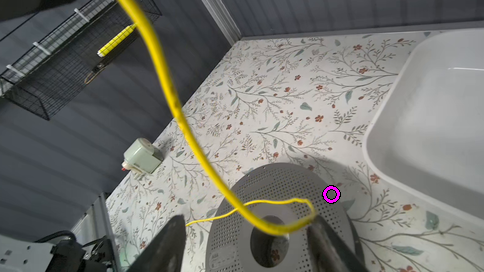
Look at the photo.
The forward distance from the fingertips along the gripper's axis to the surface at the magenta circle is 12.0 cm.
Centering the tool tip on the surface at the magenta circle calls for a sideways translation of 10.5 cm to the right.
